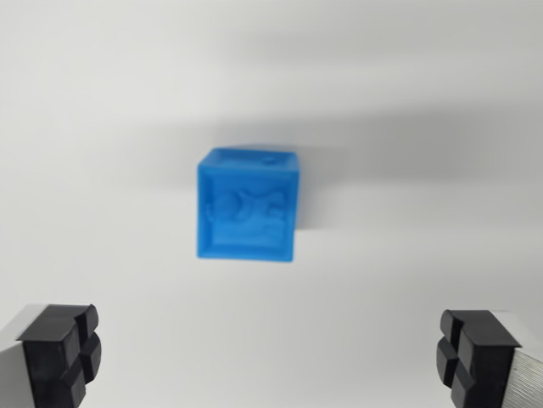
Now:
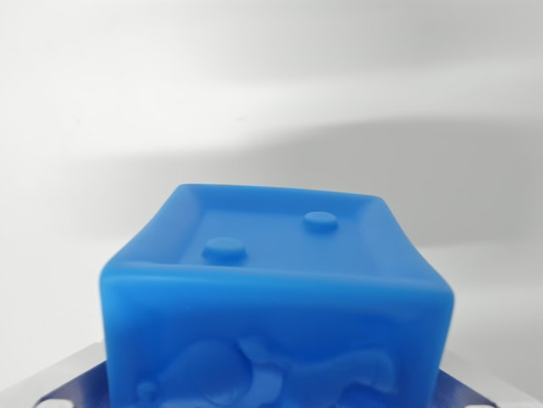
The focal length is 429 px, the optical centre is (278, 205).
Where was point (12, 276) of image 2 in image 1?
[179, 233]
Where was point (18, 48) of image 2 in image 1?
[208, 73]
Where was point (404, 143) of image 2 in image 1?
[469, 149]
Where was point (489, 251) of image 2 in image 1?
[523, 228]
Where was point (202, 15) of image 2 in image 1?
[338, 56]
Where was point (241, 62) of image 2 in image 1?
[361, 89]
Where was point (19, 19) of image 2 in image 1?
[212, 53]
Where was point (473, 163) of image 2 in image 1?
[517, 165]
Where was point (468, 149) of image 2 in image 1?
[514, 155]
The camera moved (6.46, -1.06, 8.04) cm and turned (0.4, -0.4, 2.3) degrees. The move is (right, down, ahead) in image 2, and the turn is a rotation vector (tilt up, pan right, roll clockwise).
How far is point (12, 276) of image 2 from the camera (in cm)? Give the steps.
In image 1: (179, 233)
Lens distortion: small
With the camera's turn undone = (179, 233) rotated by (-0.4, 0.4, -2.3) degrees = (183, 240)
Shift in x = 183 − 12 = 171 px
Pixels from centre = 183 − 278 = -95 px
Depth = (focal length × move right − pixels from centre × move ahead) / shift = (429 × 6.46 − (-95) × 8.04) / 171 = (2771.34 − (-763.8)) / 171 = 3535.14 / 171 = 20.7 cm
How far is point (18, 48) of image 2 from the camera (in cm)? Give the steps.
In image 1: (208, 73)
Lens distortion: small
With the camera's turn undone = (208, 73) rotated by (-0.4, 0.4, -2.3) degrees = (206, 79)
Shift in x = 206 − 18 = 188 px
Pixels from centre = 206 − 278 = -72 px
Depth = (focal length × move right − pixels from centre × move ahead) / shift = (429 × 6.46 − (-72) × 8.04) / 188 = (2771.34 − (-578.88)) / 188 = 3350.22 / 188 = 17.8 cm
